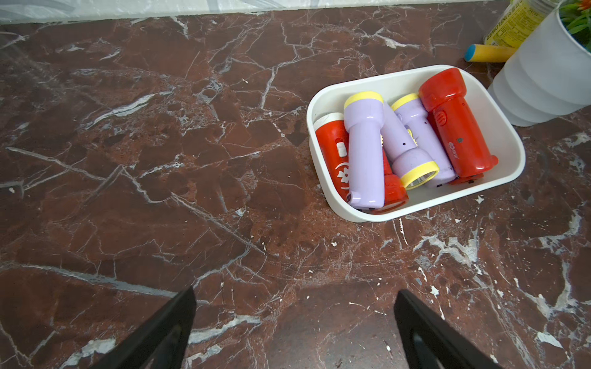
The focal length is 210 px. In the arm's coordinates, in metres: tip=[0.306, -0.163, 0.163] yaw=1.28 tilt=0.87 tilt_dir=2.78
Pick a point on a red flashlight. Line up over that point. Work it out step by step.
Red flashlight: at (442, 93)
Going straight down, the gripper lands at: (283, 286)
Offset right in the picture ≈ 0.190 m
Offset up in the picture ≈ 0.204 m
Picture right, in the arm's axes = (cos(yaw), sin(yaw)) = (cos(1.28), sin(1.28)) = (0.287, 0.958)
Picture up, in the arm's axes = (-sin(yaw), cos(yaw)) = (-0.958, 0.287)
Move = offset right × picture right + offset up × picture up = 0.190 × (0.287, 0.958) + 0.204 × (-0.958, 0.287) = (-0.141, 0.241) m
Target = tip + move = (0.306, -0.163) + (-0.141, 0.241) = (0.165, 0.078) m
Distance to move = √((-0.141)² + 0.241²) = 0.279 m
Already lined up (within 0.02 m)? 0.279 ≥ 0.02, so no
